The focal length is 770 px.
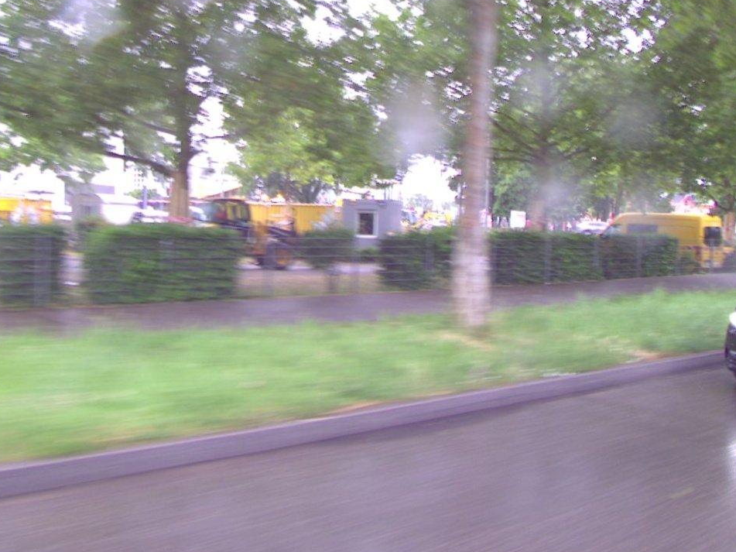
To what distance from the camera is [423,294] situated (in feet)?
60.1

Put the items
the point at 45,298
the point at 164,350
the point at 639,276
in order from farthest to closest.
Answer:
the point at 639,276 → the point at 45,298 → the point at 164,350

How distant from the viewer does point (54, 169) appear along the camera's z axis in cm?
3705

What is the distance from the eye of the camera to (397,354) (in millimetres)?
8359

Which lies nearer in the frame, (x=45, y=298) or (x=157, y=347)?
(x=157, y=347)

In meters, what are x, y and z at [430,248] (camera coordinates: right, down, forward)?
(1.57, -0.71, 20.14)

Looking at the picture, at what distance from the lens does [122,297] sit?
14614 mm

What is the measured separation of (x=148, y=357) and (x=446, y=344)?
3.41 meters

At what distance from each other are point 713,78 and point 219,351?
754 inches

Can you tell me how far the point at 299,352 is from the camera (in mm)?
7997

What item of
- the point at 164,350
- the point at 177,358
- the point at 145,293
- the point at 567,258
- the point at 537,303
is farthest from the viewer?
the point at 567,258

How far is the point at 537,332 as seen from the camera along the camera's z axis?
34.6ft

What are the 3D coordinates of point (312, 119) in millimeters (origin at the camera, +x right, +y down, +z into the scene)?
(-1293, -3460, 17483)

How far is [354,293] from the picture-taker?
18.1 m

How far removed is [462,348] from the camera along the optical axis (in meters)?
9.17

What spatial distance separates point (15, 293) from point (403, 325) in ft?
23.5

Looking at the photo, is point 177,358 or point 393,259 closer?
point 177,358

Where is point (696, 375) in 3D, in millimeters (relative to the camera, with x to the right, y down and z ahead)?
(3636, 1057, 9086)

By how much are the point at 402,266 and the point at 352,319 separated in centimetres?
714

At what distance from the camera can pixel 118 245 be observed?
47.6 ft

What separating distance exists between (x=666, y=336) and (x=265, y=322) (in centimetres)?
570

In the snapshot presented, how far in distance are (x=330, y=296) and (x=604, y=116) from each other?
16.4m

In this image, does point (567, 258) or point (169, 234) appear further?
point (567, 258)
